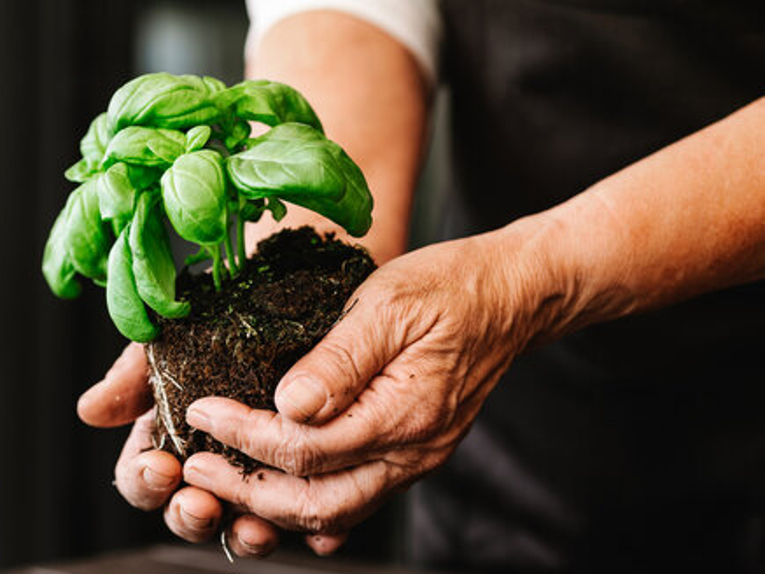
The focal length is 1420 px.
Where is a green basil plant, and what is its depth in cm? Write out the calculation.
Location: (189, 188)
Opposite edges: (42, 261), (319, 125)
Span in the image = sqrt((319 - 42)^2 + (261 - 125)^2) = 309 px
Physical span: about 12.0 cm
Depth = focal length * physical span / span in the image = 1420 * 12.0 / 309 = 55.1 cm
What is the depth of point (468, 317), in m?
0.581
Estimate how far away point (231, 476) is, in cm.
57.4
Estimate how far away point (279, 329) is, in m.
0.563
